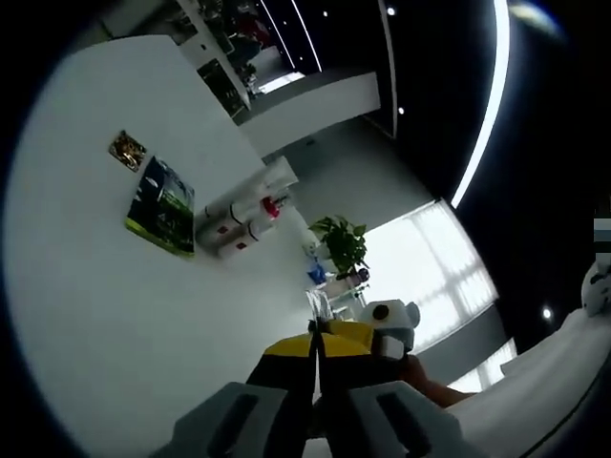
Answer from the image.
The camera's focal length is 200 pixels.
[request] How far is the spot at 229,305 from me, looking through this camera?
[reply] 29 cm
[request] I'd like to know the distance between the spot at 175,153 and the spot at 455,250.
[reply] 288 cm
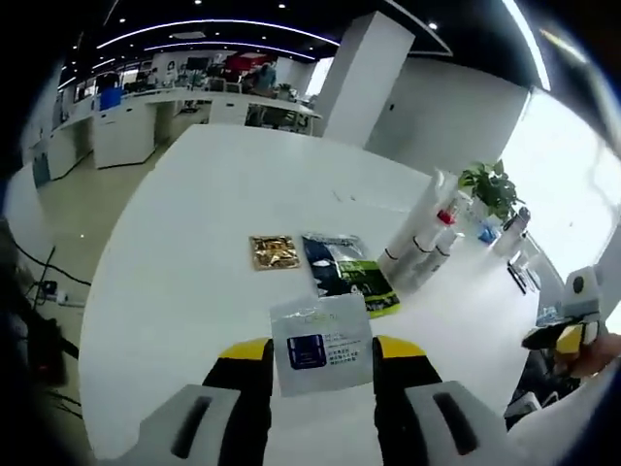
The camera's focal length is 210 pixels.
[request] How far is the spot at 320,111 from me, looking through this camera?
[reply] 234 cm
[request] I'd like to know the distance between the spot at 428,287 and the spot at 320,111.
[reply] 278 cm
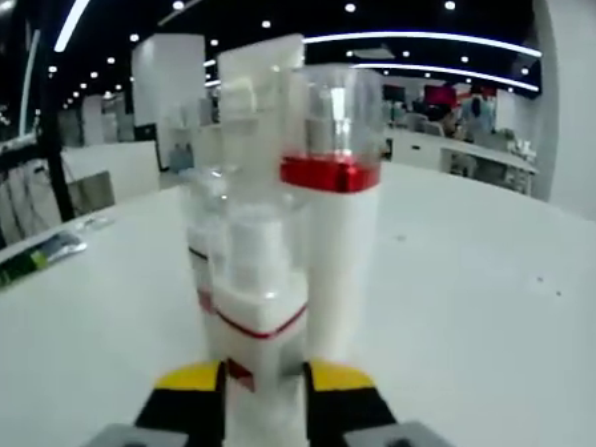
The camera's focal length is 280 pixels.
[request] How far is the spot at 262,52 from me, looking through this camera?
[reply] 12 cm
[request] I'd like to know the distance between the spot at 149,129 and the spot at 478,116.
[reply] 492 cm
